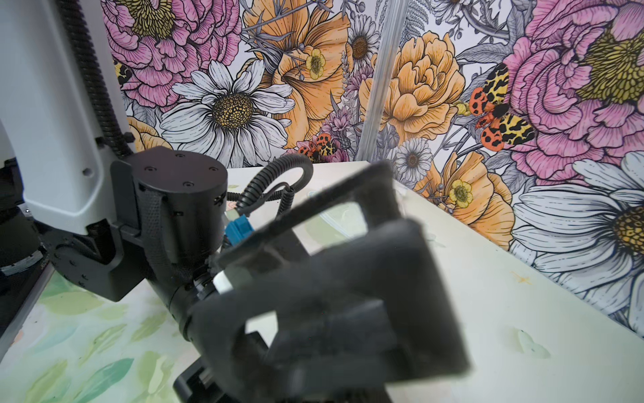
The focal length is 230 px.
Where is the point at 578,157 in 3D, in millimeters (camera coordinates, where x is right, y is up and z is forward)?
(430, 83, 369)

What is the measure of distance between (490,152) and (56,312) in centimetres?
72.3

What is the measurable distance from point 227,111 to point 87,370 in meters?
0.515

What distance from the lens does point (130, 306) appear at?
255 mm

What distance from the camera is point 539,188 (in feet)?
1.370

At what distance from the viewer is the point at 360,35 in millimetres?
619

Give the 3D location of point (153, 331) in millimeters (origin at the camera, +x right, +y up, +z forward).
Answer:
(-171, -118, 237)

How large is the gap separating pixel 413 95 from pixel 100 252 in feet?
2.312

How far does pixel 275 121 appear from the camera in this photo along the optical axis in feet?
2.058

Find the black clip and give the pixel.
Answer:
[348, 279]

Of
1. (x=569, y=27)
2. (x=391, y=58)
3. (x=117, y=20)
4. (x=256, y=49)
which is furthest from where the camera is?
(x=391, y=58)

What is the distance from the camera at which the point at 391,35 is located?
63.8 cm

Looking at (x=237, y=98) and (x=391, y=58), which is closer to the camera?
(x=237, y=98)

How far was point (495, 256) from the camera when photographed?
42.1 centimetres

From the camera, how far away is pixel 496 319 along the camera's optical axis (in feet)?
1.017

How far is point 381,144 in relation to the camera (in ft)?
2.474

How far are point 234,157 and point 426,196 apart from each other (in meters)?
0.545

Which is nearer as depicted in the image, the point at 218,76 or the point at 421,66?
the point at 218,76
